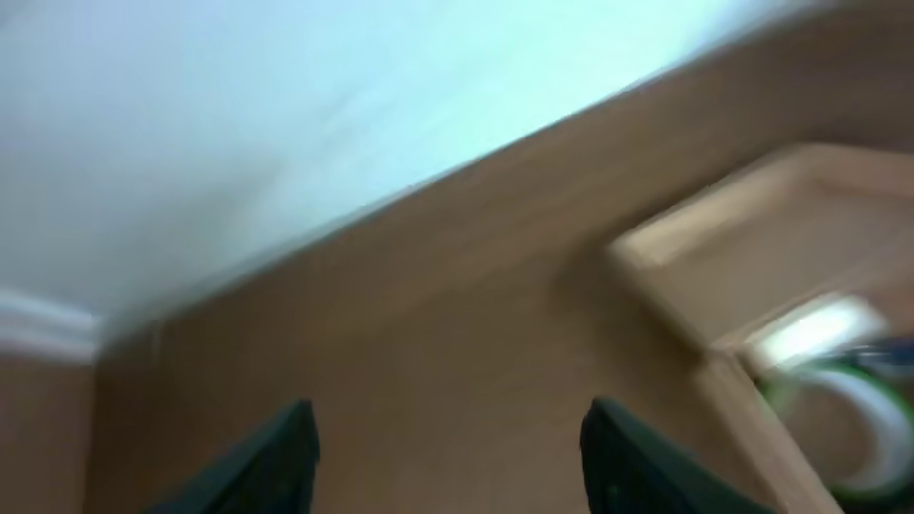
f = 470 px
If the camera panned left, would the box at (x=671, y=243)'s distance from the centre of the view grow?
yes
Is 'go right' good advice for getting the gripper to the green roll at (x=857, y=416), judging by the camera view?
yes
